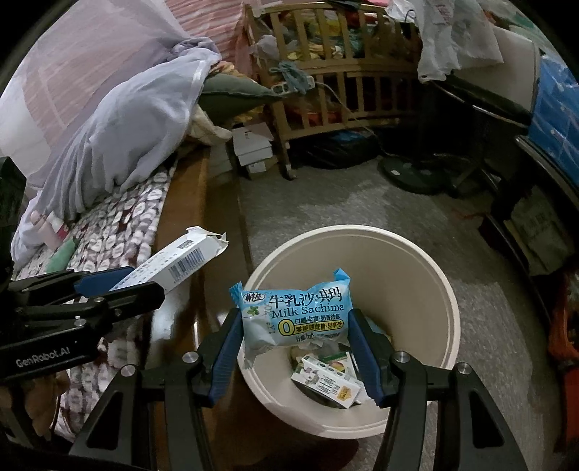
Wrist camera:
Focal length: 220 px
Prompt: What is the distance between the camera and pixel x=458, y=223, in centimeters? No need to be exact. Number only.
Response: 71

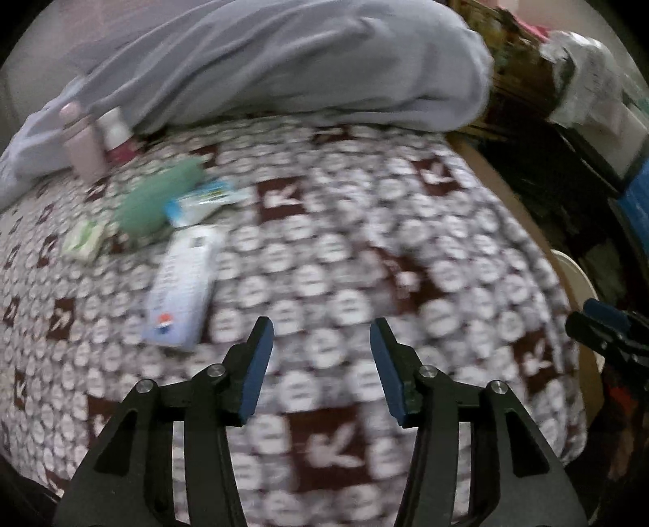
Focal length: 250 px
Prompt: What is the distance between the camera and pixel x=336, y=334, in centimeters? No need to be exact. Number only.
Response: 17

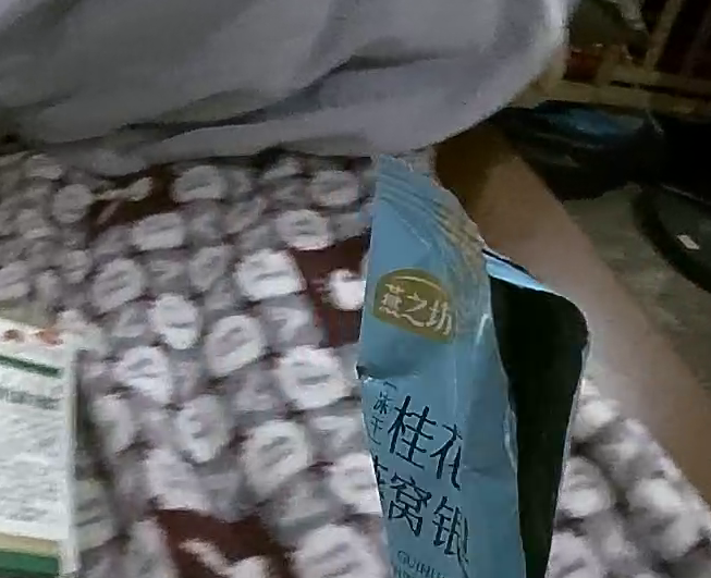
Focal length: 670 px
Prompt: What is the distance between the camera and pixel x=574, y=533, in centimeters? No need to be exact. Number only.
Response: 21

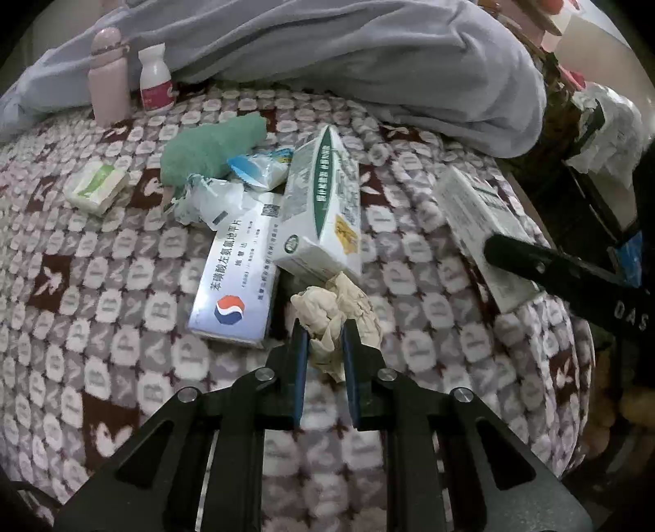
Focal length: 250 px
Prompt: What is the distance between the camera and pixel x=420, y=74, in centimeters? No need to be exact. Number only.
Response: 21

